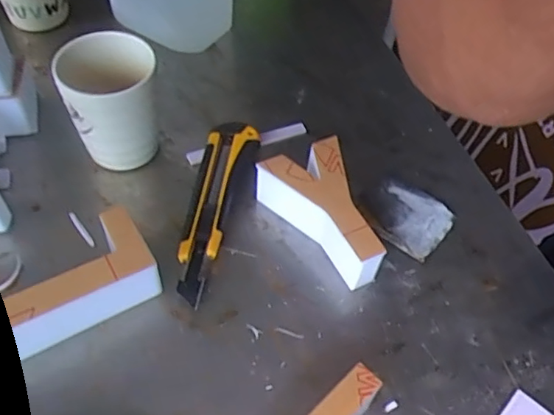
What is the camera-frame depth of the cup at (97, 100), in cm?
44.3
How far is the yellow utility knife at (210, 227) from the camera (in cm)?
43.6
